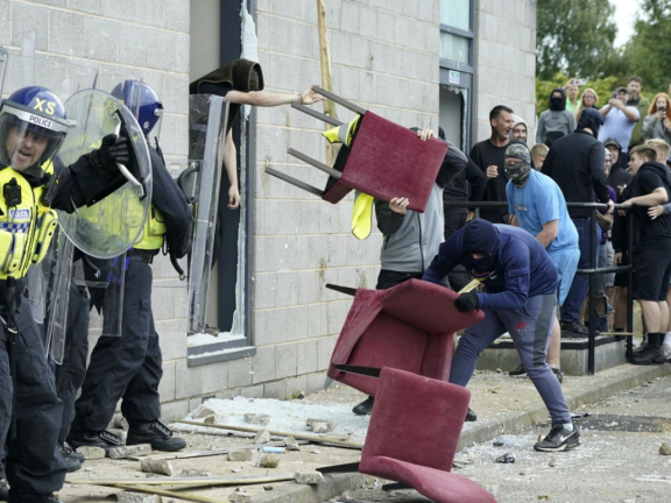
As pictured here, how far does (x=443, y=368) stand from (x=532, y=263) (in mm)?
1043

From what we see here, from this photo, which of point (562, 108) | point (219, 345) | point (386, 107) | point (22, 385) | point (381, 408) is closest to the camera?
point (22, 385)

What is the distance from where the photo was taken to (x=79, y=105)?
532cm

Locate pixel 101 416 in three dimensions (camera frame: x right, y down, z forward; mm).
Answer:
(-1302, 919, 6370)

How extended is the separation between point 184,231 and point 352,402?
2844 mm

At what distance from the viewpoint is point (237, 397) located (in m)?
8.30

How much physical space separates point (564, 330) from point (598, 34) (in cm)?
4268

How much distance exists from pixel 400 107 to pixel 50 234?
19.2 feet

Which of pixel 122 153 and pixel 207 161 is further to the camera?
pixel 207 161

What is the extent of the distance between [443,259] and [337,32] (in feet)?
9.89

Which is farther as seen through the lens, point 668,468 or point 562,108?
point 562,108

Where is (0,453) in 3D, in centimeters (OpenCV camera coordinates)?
(-138, 83, 471)

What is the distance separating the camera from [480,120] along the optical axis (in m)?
12.2

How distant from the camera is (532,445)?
7.60m

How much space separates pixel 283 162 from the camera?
8756mm

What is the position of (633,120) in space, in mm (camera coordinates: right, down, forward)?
(3772, -1661, 14508)

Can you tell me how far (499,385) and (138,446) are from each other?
402 centimetres

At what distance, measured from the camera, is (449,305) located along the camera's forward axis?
646 centimetres

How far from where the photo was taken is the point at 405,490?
6.19 meters

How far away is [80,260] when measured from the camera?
19.9 ft

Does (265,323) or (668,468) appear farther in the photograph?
(265,323)

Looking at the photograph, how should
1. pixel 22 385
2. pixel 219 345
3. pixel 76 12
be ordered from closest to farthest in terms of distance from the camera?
pixel 22 385 < pixel 76 12 < pixel 219 345

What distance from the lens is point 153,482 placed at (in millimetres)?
5586
